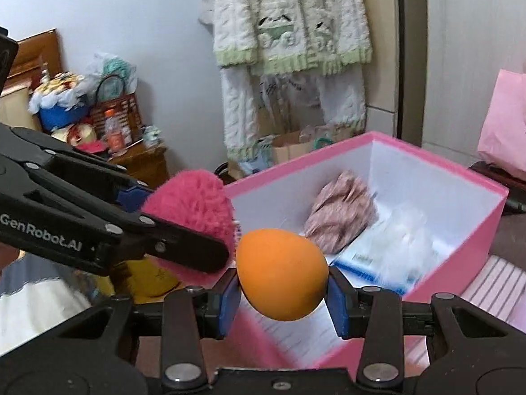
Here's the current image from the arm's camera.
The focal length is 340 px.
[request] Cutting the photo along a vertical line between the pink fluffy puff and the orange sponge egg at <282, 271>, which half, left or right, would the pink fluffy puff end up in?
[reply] Left
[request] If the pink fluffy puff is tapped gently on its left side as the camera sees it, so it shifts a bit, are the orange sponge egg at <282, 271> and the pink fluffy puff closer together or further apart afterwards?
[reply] Closer together
